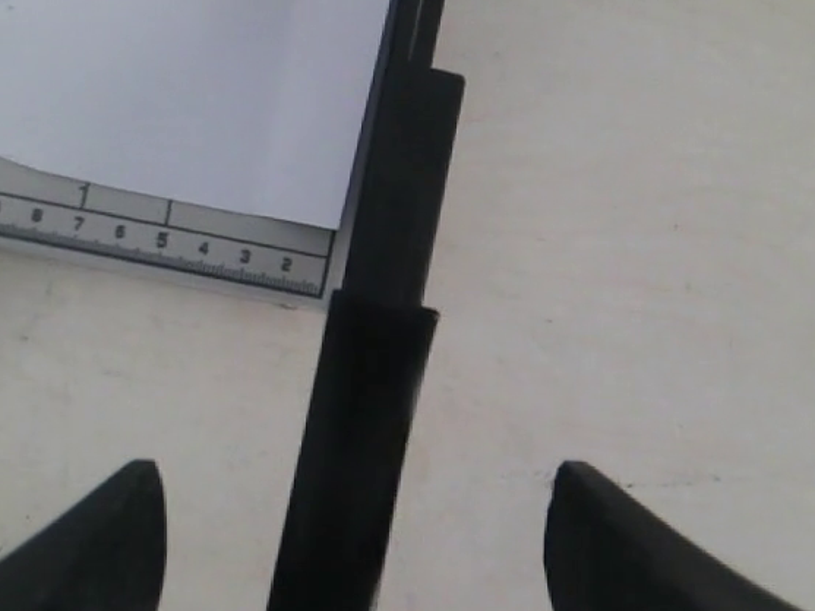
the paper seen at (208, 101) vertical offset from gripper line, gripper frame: up 6 cm
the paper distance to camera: 17 cm
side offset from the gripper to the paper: left 4 cm
